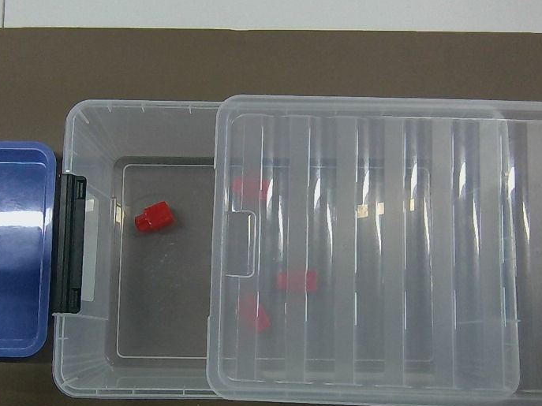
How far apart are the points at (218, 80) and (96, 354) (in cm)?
48.5
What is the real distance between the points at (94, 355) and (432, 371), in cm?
49.1
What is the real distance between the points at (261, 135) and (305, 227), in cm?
13.3
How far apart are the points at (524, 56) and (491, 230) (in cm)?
39.7
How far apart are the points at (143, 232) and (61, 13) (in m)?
0.401
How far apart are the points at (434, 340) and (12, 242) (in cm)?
63.4
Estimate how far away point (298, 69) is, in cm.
89.2
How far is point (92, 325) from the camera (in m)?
0.845
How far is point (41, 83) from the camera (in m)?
0.892
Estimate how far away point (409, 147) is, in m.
0.698
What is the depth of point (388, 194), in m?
0.689
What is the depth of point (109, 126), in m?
0.880
